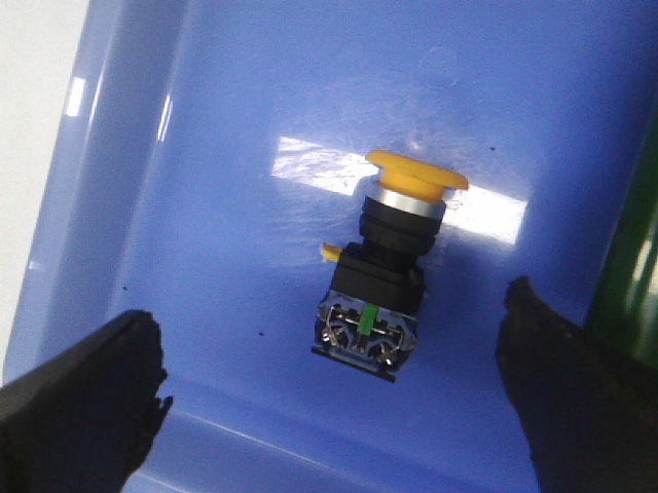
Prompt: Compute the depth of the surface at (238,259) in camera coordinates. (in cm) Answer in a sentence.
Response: From where the picture was taken, the surface at (238,259) is about 21.4cm away.

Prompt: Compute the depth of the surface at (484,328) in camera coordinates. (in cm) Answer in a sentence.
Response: From where the picture was taken, the surface at (484,328) is about 20.0cm away.

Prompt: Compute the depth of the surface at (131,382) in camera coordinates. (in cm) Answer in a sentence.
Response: From where the picture was taken, the surface at (131,382) is about 10.0cm away.

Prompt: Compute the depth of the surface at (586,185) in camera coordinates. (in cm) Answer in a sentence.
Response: From where the picture was taken, the surface at (586,185) is about 19.2cm away.

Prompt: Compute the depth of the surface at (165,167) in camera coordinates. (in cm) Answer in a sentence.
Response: From where the picture was taken, the surface at (165,167) is about 21.6cm away.

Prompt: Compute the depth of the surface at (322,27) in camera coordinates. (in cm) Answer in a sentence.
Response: From where the picture was taken, the surface at (322,27) is about 20.5cm away.

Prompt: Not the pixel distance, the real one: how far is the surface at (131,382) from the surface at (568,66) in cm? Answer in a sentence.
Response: The surface at (568,66) lies at a distance from the surface at (131,382) of about 18.2cm.

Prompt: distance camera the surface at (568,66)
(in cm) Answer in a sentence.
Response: The surface at (568,66) is at a depth of 19.2cm.

